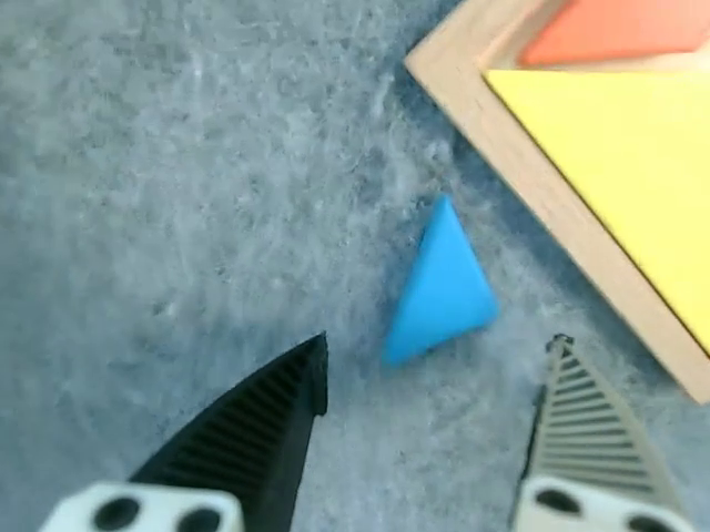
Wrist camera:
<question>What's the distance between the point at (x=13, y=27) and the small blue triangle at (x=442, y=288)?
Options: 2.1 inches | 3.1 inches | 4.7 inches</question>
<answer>4.7 inches</answer>
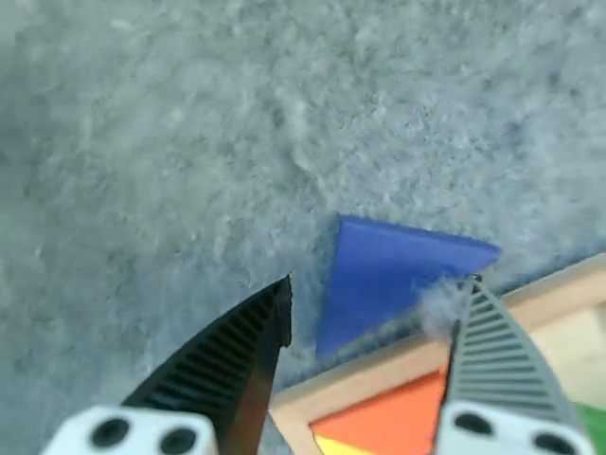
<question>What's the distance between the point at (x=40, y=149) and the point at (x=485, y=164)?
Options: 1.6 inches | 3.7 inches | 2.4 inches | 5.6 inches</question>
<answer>5.6 inches</answer>
